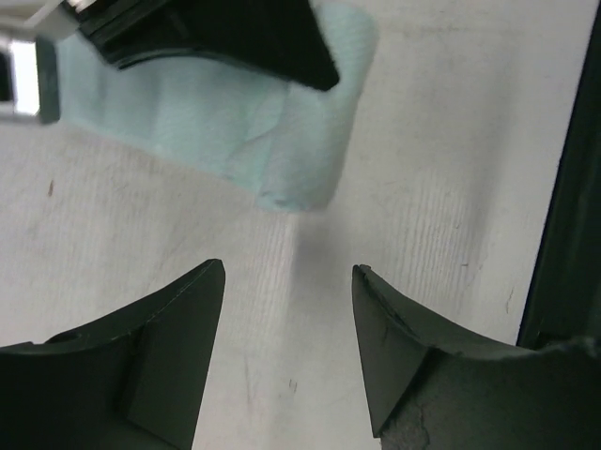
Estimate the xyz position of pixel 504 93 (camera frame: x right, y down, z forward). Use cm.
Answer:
(12.9, -8.5, 22.9)

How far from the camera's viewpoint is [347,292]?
25.0 cm

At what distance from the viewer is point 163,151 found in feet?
0.86

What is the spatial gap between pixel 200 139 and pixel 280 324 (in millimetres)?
141

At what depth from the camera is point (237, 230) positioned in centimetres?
25.7

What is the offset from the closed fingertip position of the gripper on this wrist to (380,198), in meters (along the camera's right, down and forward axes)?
(0.059, -0.038, 0.094)

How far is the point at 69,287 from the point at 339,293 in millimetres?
204

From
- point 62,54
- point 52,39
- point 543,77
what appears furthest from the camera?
point 62,54

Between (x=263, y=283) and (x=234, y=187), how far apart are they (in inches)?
2.75

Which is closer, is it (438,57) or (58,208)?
(438,57)

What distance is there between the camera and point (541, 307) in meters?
0.23

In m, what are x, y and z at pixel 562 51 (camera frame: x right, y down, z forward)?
(0.161, -0.109, 0.223)

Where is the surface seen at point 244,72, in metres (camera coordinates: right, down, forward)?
(-0.036, -0.106, 0.248)

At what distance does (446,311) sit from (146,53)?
0.747ft

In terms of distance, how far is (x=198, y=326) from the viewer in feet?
0.38

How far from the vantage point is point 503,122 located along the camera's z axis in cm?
23.0

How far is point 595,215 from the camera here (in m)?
0.23

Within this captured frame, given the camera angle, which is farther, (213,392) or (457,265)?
(213,392)

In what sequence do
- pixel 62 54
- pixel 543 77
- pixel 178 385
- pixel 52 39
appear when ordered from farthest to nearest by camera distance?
pixel 62 54 → pixel 543 77 → pixel 52 39 → pixel 178 385

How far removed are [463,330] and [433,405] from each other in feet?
0.09

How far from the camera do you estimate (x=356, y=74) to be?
0.781 ft

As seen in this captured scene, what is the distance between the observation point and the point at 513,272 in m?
0.23

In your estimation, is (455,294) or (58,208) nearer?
(455,294)

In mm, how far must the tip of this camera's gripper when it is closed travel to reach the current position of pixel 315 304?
111

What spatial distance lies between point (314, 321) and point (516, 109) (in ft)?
0.62

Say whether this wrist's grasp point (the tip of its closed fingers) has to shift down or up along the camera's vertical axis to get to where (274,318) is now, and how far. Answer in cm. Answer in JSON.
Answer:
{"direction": "down", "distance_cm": 4.5}

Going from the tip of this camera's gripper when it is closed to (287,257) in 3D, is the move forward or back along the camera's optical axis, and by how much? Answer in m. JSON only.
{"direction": "forward", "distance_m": 0.104}
